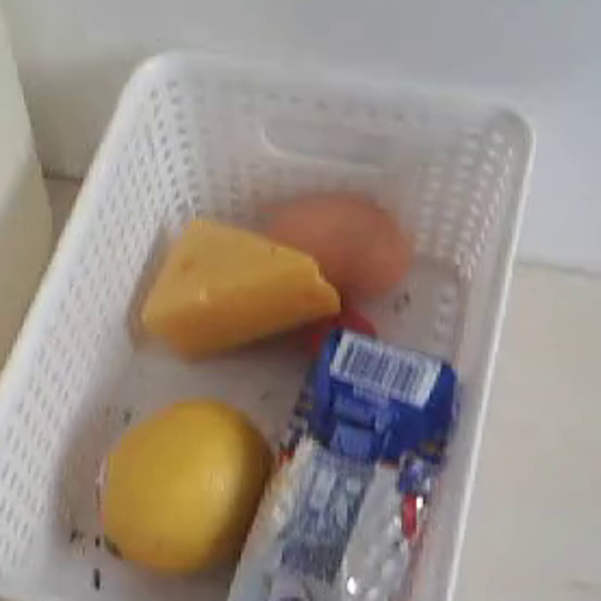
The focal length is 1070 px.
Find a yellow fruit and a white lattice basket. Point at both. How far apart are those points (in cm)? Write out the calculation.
Yellow fruit: at (187, 471), depth ≈ 34.7 cm
White lattice basket: at (211, 135), depth ≈ 41.6 cm
Offset in the image plane ≈ 12.7 cm
Depth offset = 41.6 − 34.7 = 6.9 cm
Straight-line distance = √(offset in the image plane² + depth offset²) = √(12.7² + 6.9²) = 14.5 cm
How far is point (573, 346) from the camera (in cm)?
42.7
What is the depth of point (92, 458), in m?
0.405
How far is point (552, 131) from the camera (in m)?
0.380
